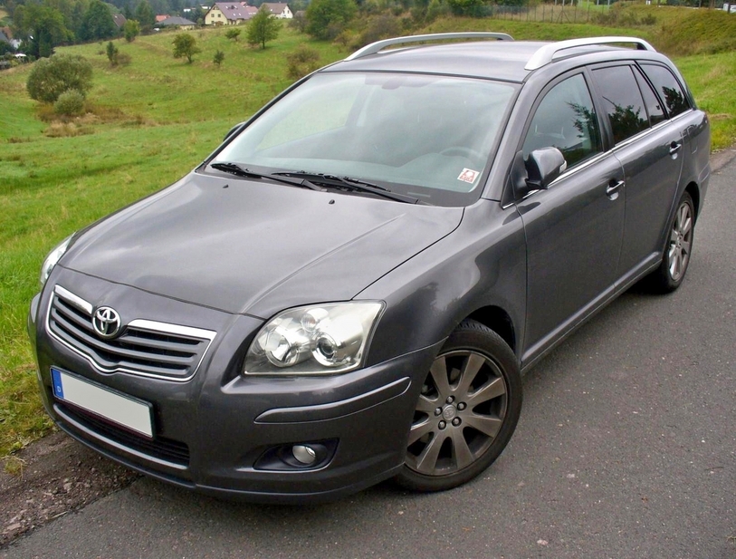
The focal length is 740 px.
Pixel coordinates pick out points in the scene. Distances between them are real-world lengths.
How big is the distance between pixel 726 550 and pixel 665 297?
279cm

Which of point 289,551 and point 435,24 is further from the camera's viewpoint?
point 435,24

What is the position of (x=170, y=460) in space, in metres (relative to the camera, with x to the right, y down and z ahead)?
(-0.70, 0.64, 2.63)

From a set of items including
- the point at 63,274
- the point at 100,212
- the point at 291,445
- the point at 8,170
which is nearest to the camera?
the point at 291,445

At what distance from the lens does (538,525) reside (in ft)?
9.16

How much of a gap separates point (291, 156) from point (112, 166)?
23.2 m

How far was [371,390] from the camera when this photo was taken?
8.29 feet

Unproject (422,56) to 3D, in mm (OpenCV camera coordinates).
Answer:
(309, -1266, 4203)

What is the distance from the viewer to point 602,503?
9.59ft

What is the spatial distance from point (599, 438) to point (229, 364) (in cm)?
184

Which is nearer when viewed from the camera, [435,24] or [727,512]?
[727,512]

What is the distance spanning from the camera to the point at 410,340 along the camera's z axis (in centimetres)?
264

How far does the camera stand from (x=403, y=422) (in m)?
2.67

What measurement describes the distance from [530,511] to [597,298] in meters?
1.56

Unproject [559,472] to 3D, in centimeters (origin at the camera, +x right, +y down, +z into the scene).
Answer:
(81, 82, 314)

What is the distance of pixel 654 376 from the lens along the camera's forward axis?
401cm

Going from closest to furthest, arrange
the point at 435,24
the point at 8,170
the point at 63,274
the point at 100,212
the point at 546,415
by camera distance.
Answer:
the point at 63,274 < the point at 546,415 < the point at 100,212 < the point at 8,170 < the point at 435,24

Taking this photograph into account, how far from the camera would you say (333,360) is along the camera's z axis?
251 cm

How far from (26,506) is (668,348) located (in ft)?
11.4

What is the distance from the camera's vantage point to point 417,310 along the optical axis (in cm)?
267

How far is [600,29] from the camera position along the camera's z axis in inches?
2254

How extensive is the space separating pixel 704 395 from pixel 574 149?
1.42 meters

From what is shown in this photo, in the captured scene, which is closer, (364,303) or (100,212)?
(364,303)
